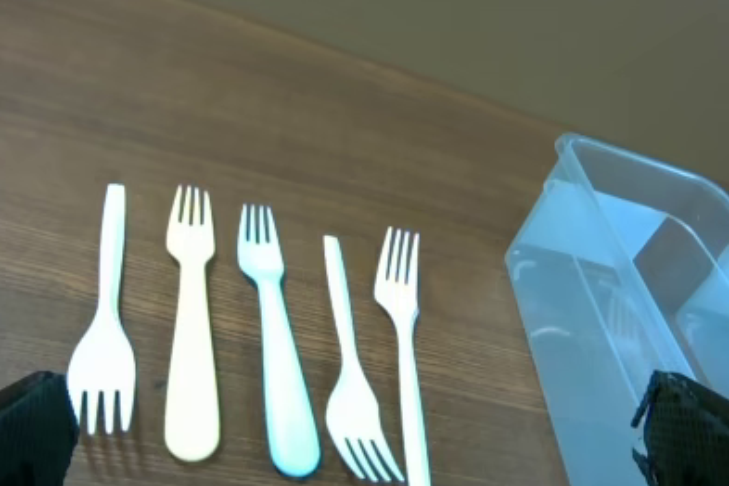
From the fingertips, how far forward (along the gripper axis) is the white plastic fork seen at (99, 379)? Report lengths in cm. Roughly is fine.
12 centimeters
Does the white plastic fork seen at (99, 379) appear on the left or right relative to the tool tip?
left
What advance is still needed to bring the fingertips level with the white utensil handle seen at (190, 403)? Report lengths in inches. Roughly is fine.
5 inches
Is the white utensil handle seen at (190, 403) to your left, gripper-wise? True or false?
true
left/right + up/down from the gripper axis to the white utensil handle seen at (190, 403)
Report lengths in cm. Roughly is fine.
7 centimeters to the left; 12 centimeters down
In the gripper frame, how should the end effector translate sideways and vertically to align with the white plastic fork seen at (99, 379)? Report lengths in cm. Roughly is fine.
11 centimeters to the left; 11 centimeters down
